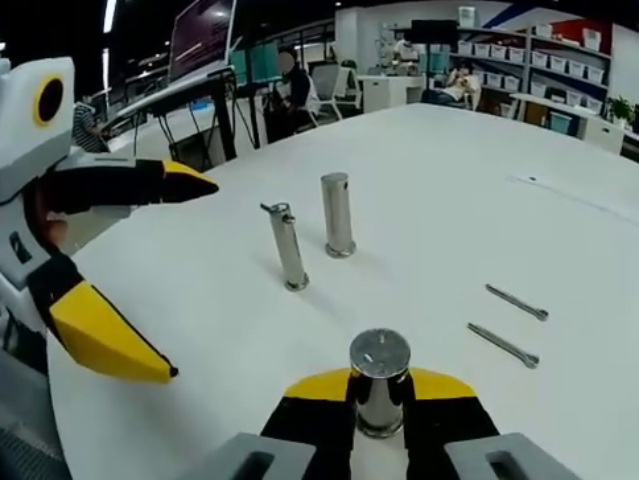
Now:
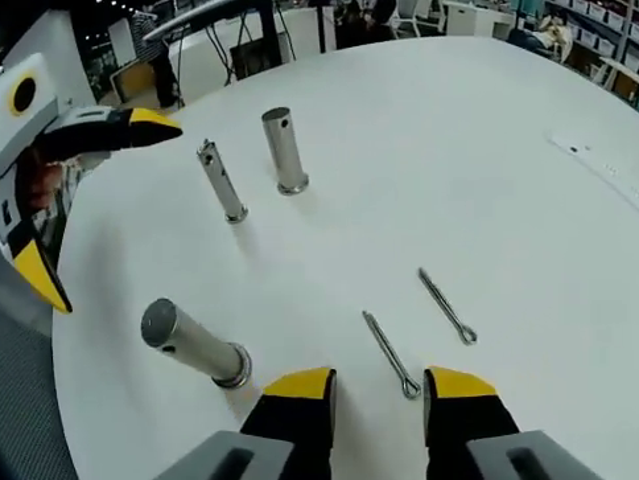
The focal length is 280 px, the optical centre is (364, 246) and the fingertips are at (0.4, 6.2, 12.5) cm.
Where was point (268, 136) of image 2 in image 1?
[326, 200]
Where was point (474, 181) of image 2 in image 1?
[480, 219]
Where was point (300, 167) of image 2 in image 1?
[349, 230]
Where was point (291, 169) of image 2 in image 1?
[342, 232]
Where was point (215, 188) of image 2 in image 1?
[282, 255]
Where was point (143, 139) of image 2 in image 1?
[174, 195]
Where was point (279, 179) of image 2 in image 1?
[330, 243]
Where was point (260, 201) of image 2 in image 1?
[315, 267]
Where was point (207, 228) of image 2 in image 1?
[268, 300]
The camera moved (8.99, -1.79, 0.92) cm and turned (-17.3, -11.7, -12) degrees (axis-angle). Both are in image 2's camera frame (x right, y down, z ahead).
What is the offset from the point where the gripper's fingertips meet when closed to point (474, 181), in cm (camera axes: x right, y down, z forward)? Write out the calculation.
In image 1: (480, 219)
Lens distortion: small
Without the rotation = (480, 219) rotated by (17.3, 11.7, 12) degrees = (580, 157)
Shift in x = 580 - 474 = 106 px
Pixels from centre = 580 - 364 = 216 px
Depth = (focal length · move right - pixels from centre · move ahead) / shift = (280 · 8.99 - 216 · 0.92) / 106 = (2517.2 - 198.72) / 106 = 2318.48 / 106 = 21.9 cm
Right of the camera ≈ 9.3 cm
Down from the camera ≈ -5.5 cm
Offset = (right, down, depth) - fingertips = (9.3, -5.5, 21.9) - (0.4, 6.2, 12.5) = (8.9, -11.7, 9.4) cm
Would closing now pinch that exact spot? no
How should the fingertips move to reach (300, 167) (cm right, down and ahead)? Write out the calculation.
In image 1: (349, 230)
Lens distortion: small
Without the rotation = (349, 230) rotated by (17.3, 11.7, 12) degrees = (421, 144)
Shift in x = 421 - 300 = 121 px
Pixels from centre = 421 - 364 = 57 px
Depth = (focal length · move right - pixels from centre · move ahead) / shift = (280 · 8.99 - 57 · 0.92) / 121 = (2517.2 - 52.44) / 121 = 2464.76 / 121 = 20.4 cm
Right of the camera ≈ -4.9 cm
Down from the camera ≈ -6.1 cm
Offset = (right, down, depth) - fingertips = (-4.9, -6.1, 20.4) - (0.4, 6.2, 12.5) = (-5.3, -12.3, 7.9) cm
Would closing now pinch that exact spot? no
